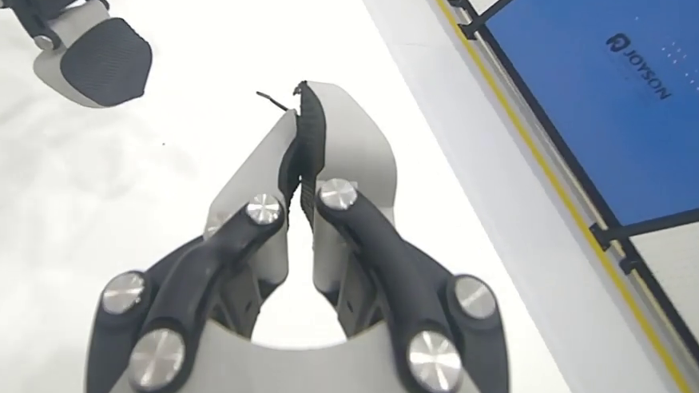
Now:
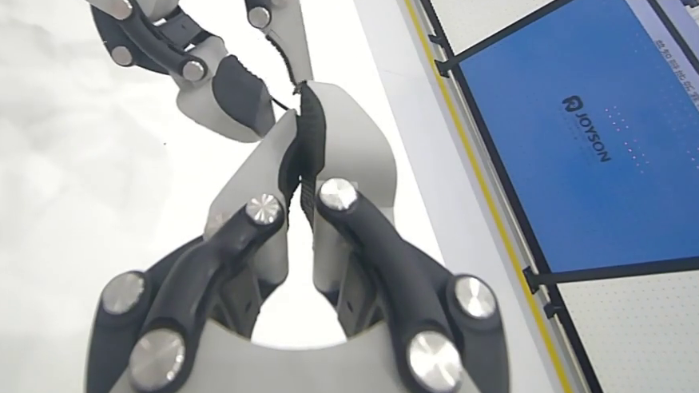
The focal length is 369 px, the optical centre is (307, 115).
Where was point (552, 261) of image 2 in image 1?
[621, 215]
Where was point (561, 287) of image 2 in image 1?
[635, 239]
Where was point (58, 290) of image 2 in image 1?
[65, 286]
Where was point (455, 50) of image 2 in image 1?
[479, 10]
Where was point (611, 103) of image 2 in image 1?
[662, 34]
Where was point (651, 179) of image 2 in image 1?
out of view
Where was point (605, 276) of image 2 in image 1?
[684, 222]
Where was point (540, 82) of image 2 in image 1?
[578, 26]
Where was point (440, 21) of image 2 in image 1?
out of view
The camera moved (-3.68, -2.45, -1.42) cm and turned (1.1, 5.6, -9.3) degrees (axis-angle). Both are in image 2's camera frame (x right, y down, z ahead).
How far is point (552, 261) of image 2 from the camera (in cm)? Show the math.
Match in image 1: (621, 215)
Lens distortion: small
Without the rotation = (621, 215) rotated by (-1.1, -5.6, 9.3) degrees = (546, 259)
Parallax in x = 546 - 552 = -6 px, too small to triangulate
Depth by eye ≈ 191.9 cm
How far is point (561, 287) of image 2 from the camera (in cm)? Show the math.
Match in image 1: (635, 239)
Lens distortion: small
Without the rotation = (635, 239) rotated by (-1.1, -5.6, 9.3) degrees = (555, 283)
Parallax in x = 555 - 561 = -6 px, too small to triangulate
Depth by eye ≈ 187.2 cm
